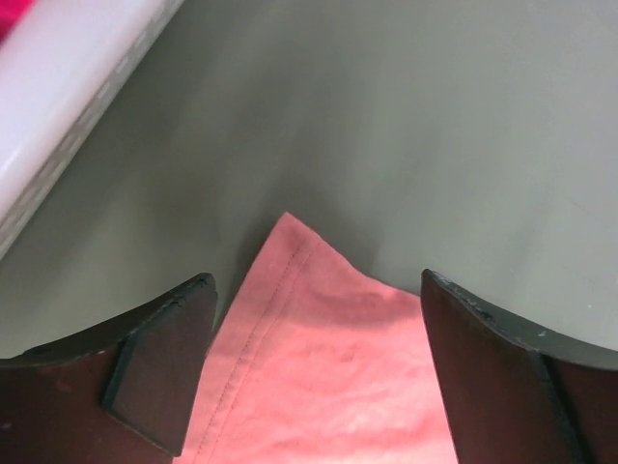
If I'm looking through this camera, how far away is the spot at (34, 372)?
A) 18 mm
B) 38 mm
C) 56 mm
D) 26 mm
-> C) 56 mm
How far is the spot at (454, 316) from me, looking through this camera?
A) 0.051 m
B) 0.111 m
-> B) 0.111 m
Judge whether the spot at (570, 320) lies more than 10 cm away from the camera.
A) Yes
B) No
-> A) Yes
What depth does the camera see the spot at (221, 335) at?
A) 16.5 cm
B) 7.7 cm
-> A) 16.5 cm
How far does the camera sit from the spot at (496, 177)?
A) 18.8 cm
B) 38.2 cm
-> A) 18.8 cm
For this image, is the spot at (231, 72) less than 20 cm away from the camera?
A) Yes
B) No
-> A) Yes
